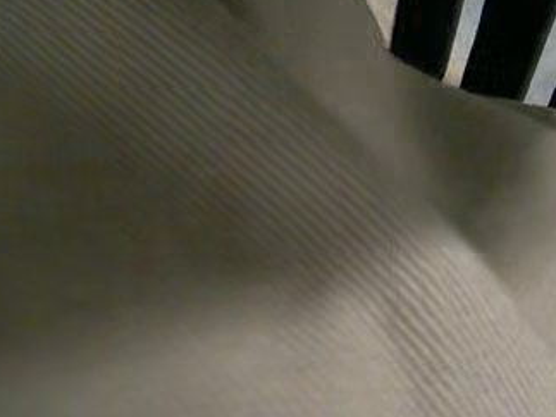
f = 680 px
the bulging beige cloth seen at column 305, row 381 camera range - 0.07 metres
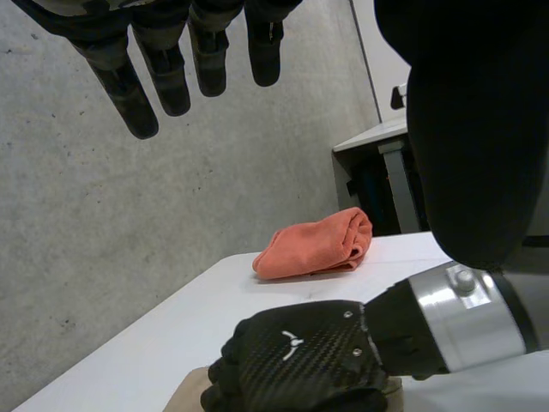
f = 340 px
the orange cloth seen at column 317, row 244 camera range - 0.64 metres
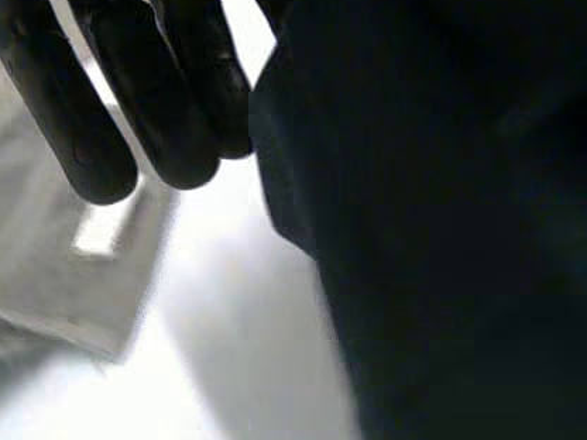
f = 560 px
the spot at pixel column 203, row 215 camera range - 0.27 metres
